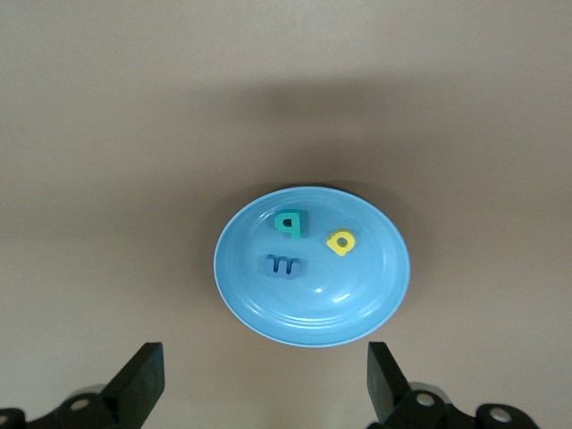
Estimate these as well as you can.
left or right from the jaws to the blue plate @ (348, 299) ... right
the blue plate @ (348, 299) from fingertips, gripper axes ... right: 3.0 inches, down: 1.9 inches, forward: 8.6 inches
